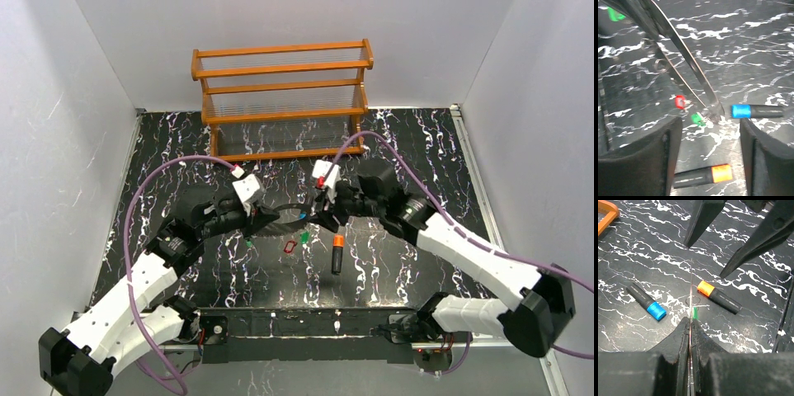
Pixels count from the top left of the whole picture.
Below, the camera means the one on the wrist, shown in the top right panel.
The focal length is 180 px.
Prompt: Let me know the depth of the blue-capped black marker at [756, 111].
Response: 34.5 cm

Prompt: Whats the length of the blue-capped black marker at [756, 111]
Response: 10.6 cm

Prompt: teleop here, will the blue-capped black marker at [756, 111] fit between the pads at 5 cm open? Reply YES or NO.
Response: YES

